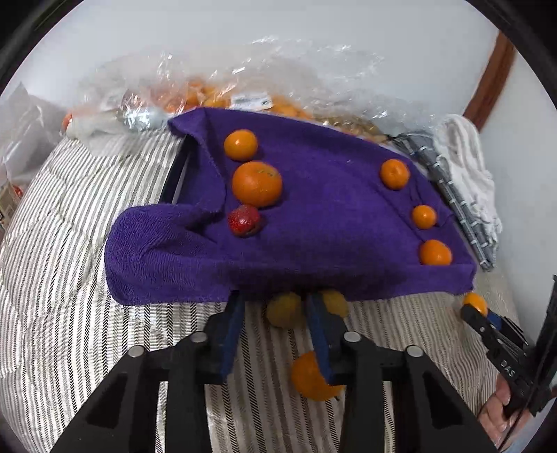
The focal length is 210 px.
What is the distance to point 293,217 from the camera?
0.182 metres

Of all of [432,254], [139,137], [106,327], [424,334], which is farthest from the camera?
[139,137]

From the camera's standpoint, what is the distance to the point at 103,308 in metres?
0.104

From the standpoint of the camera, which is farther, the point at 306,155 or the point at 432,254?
the point at 306,155

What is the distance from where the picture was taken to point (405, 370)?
5.5 cm

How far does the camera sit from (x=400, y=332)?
0.148m

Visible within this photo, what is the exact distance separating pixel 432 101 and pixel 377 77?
0.247 m

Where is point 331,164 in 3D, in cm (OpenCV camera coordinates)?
(7.2, -9.8, 25.3)

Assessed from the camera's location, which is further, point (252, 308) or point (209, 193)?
point (209, 193)

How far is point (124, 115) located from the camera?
0.183 metres

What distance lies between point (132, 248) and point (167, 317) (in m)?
0.049

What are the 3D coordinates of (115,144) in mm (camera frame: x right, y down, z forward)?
(-200, -121, 191)

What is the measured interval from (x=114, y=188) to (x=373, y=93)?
1.321 feet

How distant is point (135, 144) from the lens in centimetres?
20.0

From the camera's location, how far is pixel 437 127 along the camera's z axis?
337mm

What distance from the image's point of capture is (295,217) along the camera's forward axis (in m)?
0.183

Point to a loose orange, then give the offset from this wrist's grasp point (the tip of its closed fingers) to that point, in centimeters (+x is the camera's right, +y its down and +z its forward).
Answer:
(311, 378), offset (2.0, 3.9, -3.3)

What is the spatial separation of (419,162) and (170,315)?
45.2 cm
